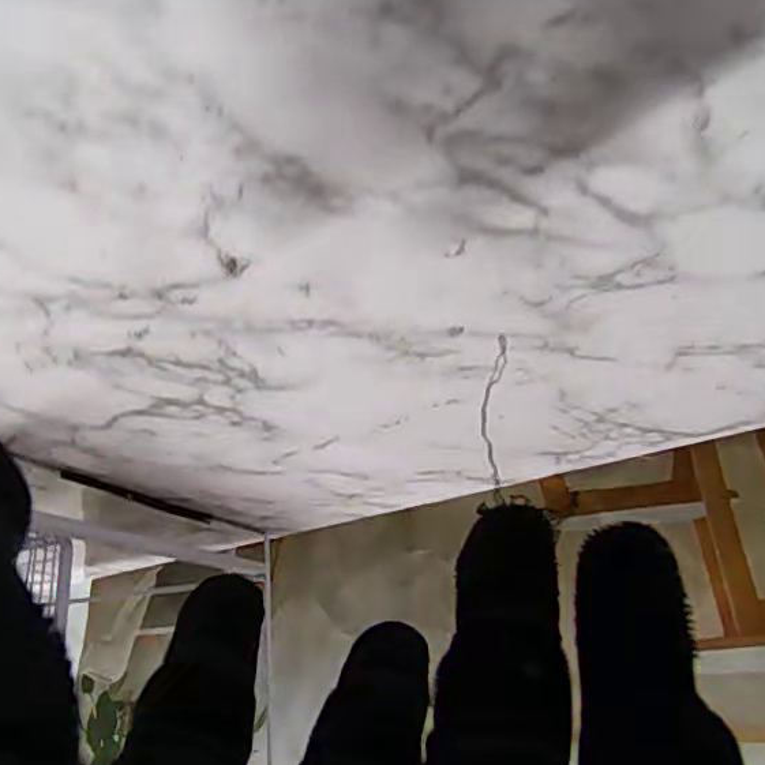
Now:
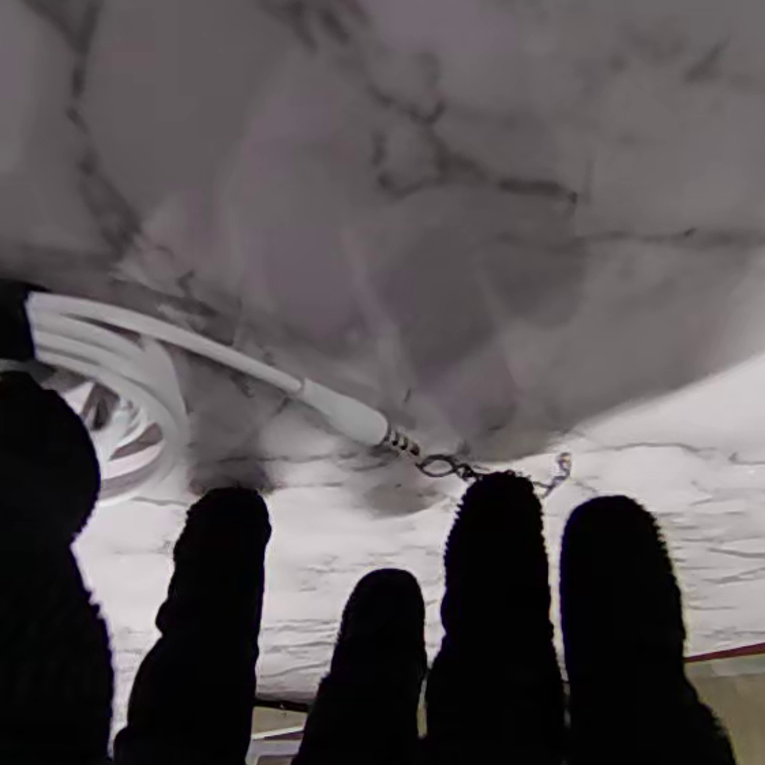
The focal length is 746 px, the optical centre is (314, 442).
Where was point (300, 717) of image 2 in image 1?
[153, 513]
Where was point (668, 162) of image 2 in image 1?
out of view
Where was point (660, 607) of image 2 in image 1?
on the gripper
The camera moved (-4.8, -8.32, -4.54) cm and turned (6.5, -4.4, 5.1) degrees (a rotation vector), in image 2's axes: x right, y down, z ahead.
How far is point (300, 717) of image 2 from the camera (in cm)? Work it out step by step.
In image 1: (153, 513)
Lens distortion: small
Corrected for the turn = (153, 513) rotated by (-6.5, 4.4, -5.1) degrees = (220, 610)
Disparity in y = 610 - 717 = -107 px
Pixels from centre = 610 - 442 = 168 px
Depth = (focal length · move down - pixels from centre · move ahead) / disparity = (746 · (-8.32) - 168 · (-4.54)) / (-107) = (-6206.72 - (-762.72)) / (-107) = -5444 / (-107) = 50.9 cm
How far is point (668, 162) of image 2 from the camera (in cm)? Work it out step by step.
In image 1: out of view, so can't triangulate
Estimated depth ≈ 8.3 cm
